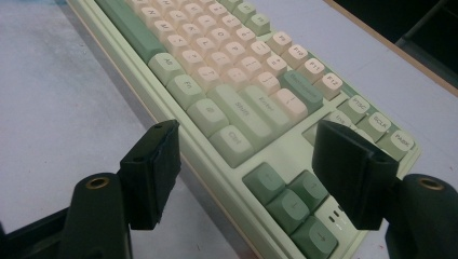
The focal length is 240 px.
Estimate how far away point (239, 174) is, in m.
0.13
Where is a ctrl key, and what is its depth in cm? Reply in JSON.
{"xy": [229, 141], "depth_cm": 13.4}
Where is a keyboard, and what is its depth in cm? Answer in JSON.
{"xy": [218, 72], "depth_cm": 16.9}
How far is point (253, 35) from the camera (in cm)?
19.7
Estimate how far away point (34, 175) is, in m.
0.12
